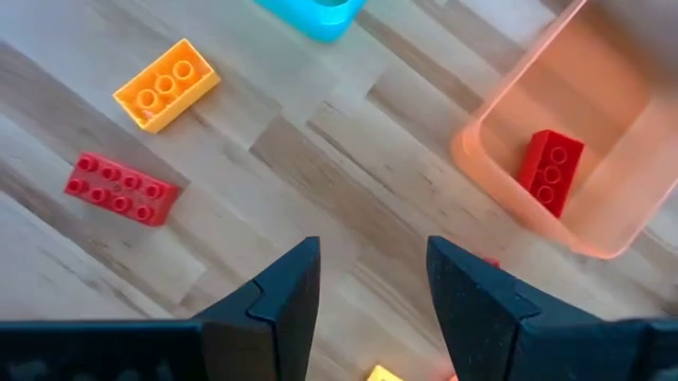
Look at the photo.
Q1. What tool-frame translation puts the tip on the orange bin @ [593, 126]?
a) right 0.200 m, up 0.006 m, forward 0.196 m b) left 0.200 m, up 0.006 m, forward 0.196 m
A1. a) right 0.200 m, up 0.006 m, forward 0.196 m

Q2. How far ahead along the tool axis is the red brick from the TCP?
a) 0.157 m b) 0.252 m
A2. a) 0.157 m

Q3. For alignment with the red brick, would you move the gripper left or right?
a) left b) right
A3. b) right

